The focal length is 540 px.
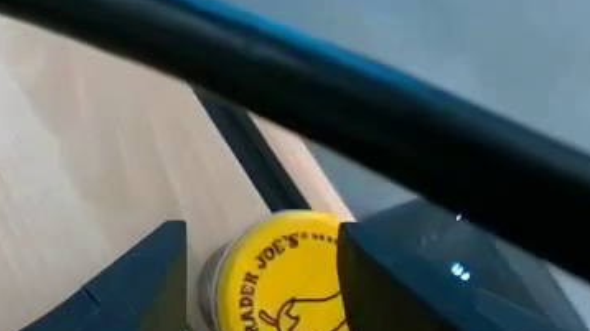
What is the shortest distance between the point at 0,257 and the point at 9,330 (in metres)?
0.032

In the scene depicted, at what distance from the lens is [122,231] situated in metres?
0.238

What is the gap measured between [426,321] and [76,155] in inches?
8.14

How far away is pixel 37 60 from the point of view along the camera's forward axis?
245mm

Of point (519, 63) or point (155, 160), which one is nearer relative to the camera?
point (155, 160)

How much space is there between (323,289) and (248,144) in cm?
13.5

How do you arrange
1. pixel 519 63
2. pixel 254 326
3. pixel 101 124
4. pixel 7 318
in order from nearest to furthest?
pixel 254 326 → pixel 7 318 → pixel 101 124 → pixel 519 63

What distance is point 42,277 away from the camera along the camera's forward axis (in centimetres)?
22.5

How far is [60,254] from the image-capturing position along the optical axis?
229 millimetres

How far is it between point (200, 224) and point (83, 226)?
54 mm

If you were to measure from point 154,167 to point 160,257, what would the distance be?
0.560 feet

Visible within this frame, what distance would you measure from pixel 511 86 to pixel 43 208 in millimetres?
1291

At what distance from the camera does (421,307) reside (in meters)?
0.075

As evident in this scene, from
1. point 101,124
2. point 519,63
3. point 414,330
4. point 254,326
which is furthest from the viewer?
point 519,63

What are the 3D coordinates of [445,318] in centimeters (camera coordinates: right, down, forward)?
(1.8, 1.9, 7.0)

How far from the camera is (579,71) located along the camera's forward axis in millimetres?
1413

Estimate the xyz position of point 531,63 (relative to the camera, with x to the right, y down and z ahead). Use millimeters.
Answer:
(562, -249, 1379)

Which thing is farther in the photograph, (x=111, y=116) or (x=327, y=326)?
(x=111, y=116)

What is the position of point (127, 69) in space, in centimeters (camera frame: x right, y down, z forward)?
(-8.4, -4.8, 25.5)

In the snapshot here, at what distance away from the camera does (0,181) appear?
0.229 metres

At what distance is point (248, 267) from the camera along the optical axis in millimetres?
145

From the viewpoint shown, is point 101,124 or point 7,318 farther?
point 101,124

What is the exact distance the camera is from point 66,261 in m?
0.229
